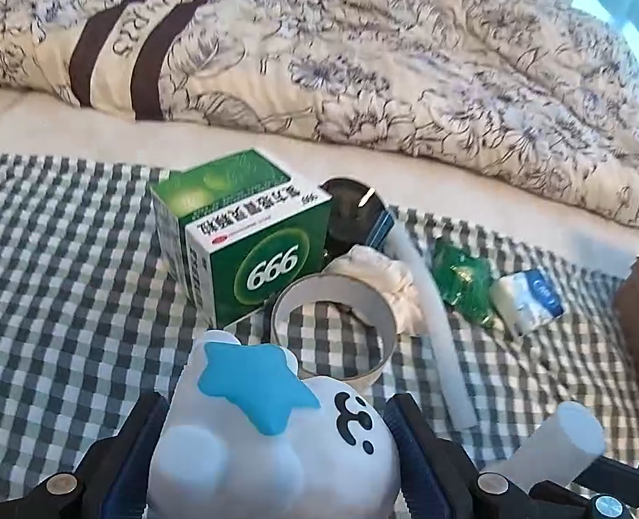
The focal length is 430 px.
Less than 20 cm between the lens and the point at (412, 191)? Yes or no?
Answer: No.
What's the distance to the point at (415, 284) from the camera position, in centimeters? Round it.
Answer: 32 cm, roughly.
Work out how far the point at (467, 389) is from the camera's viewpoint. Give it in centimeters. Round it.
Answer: That's 29 cm.
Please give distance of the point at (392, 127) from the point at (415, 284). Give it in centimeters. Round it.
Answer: 22 cm or so.
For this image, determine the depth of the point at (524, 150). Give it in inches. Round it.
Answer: Its depth is about 19 in.
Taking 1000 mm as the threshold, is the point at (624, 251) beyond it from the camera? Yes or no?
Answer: No.
